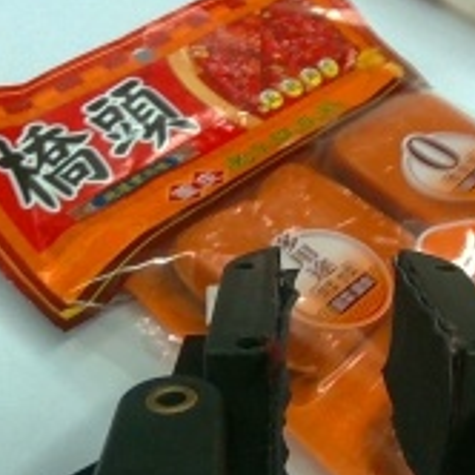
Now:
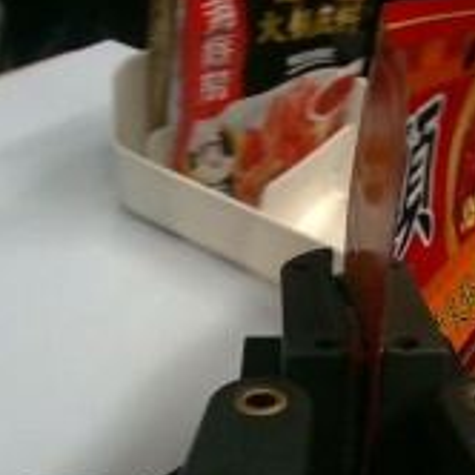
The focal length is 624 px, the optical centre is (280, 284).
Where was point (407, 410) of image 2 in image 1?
on the gripper
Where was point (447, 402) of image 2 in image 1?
on the gripper
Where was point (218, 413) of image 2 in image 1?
on the gripper
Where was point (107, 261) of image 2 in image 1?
out of view
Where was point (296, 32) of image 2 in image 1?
out of view
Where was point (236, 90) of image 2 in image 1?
out of view
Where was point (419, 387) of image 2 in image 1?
on the gripper
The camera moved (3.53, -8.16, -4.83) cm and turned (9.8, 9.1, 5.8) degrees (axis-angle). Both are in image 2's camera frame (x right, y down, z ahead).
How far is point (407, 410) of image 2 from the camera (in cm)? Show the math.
Match in image 1: it moves with the camera, so can't triangulate
Depth by eye ≈ 8.0 cm
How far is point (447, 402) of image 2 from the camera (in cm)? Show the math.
Match in image 1: it moves with the camera, so can't triangulate
Depth by eye ≈ 7.3 cm
